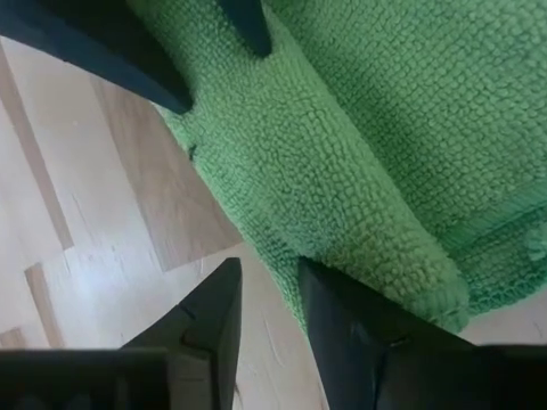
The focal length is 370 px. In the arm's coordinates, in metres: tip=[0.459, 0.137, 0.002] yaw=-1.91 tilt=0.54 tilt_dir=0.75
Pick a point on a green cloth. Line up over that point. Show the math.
Green cloth: pixel (392, 144)
Going straight down, the gripper lands at: (272, 269)
Offset right in the picture ≈ 0.031 m
Offset up in the picture ≈ 0.036 m
Picture right, in the arm's axes = (cos(yaw), sin(yaw)) = (cos(-1.91), sin(-1.91)) = (-0.333, -0.943)
Picture up, in the arm's axes = (-sin(yaw), cos(yaw)) = (0.943, -0.333)
Move = offset right × picture right + offset up × picture up = 0.031 × (-0.333, -0.943) + 0.036 × (0.943, -0.333) = (0.024, -0.041) m
Goal = tip + move = (0.459, 0.137) + (0.024, -0.041) = (0.483, 0.096) m
Distance to move = √(0.024² + (-0.041)²) = 0.048 m
Lined up already (within 0.02 m)? 0.048 ≥ 0.02, so no
